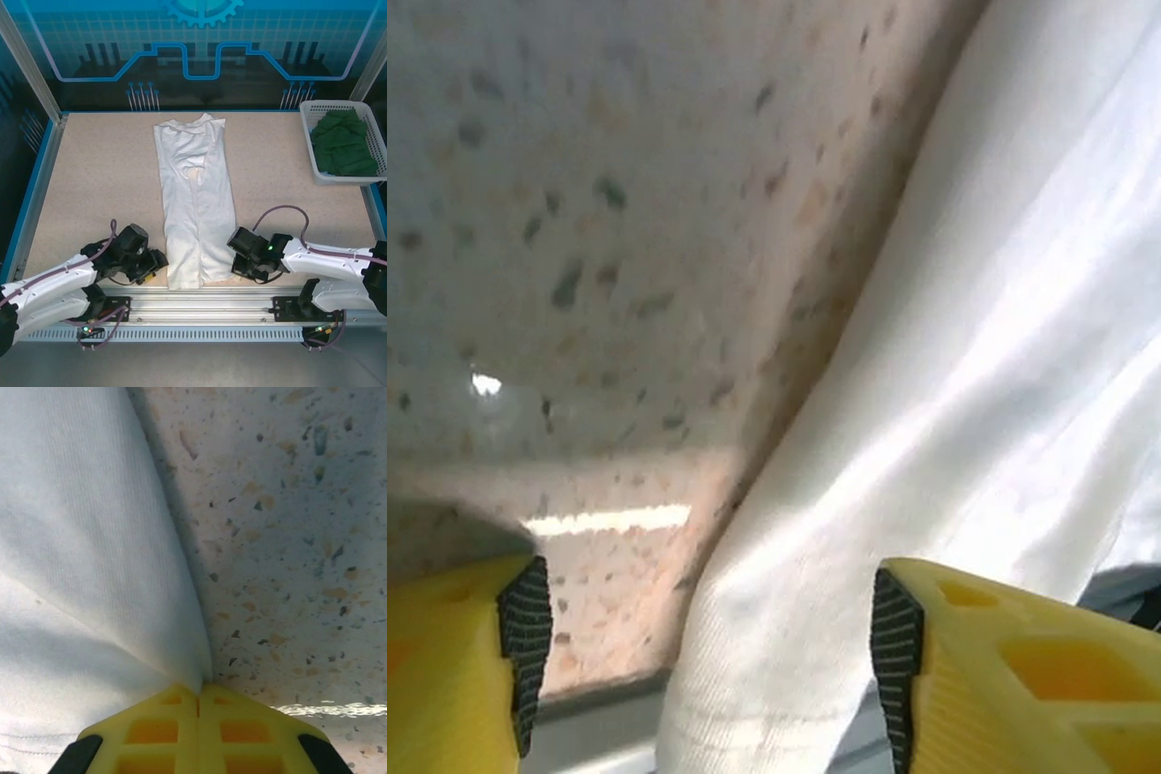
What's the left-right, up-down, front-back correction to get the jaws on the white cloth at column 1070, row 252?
The white cloth at column 1070, row 252 is 2.2 inches right, 1.3 inches up and 1.4 inches forward.

